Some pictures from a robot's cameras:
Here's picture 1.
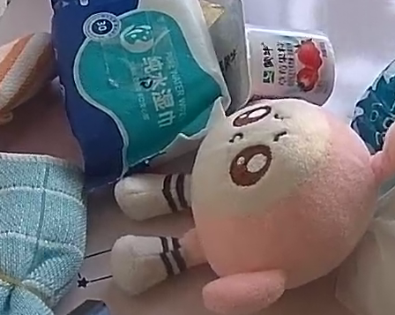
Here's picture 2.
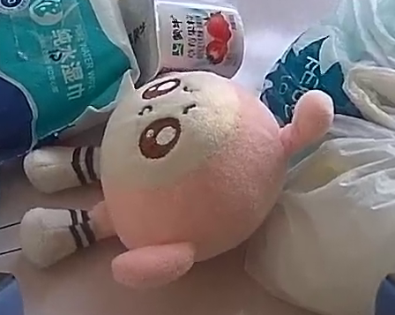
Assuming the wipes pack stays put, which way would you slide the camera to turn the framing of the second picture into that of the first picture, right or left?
Left.

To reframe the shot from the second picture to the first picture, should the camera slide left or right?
Left.

